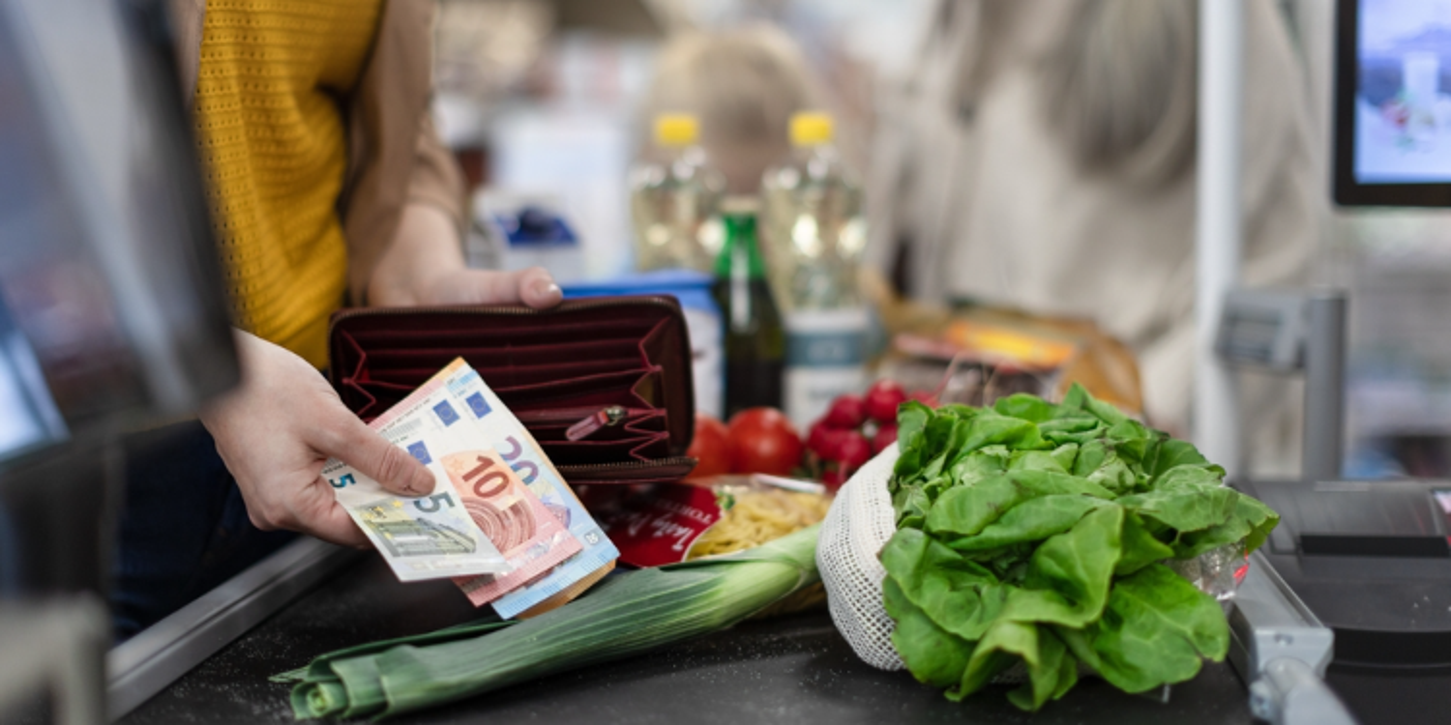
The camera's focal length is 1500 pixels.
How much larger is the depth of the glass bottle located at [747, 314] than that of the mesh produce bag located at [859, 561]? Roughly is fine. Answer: 0.42 meters
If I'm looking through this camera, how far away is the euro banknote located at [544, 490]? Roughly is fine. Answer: 0.76 meters
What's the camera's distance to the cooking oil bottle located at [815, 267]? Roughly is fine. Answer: 1.21 meters
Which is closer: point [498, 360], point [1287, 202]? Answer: point [498, 360]
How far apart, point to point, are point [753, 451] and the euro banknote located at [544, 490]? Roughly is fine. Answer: 0.25 meters
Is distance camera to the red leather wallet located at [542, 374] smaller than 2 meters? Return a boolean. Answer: true
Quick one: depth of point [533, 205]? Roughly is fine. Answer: 1.34 meters
